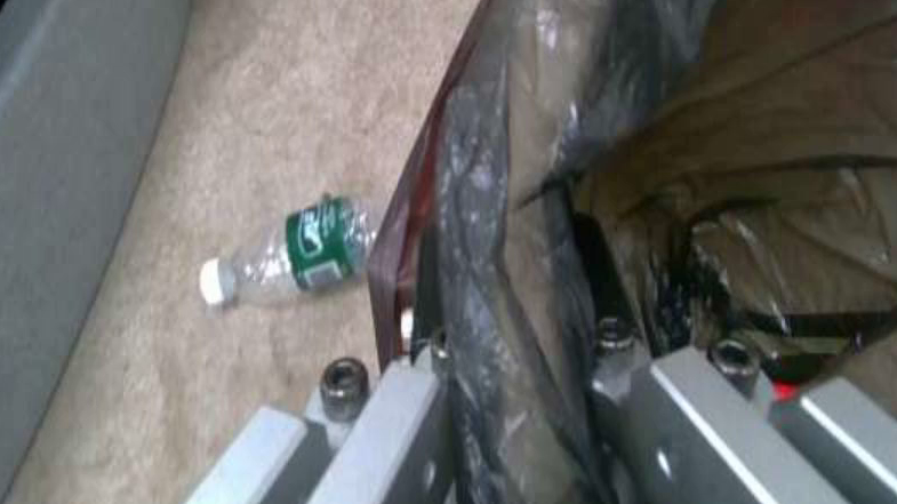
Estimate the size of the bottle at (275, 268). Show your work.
Physical span ≈ 18.5 cm
Edges: (207, 303), (373, 219)
Span in pixels = √((373 − 207)² + (303 − 219)²) = 186 px
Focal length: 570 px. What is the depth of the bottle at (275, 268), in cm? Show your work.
Depth = focal length × physical span ÷ span in pixels = 570 × 18.5 ÷ 186 = 56.7 cm
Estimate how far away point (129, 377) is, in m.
0.575
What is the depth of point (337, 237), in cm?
54.3
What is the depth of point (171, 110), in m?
0.730
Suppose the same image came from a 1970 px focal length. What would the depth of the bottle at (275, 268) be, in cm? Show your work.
Depth = focal length × physical span ÷ span in pixels = 1970 × 18.5 ÷ 186 = 195.9 cm
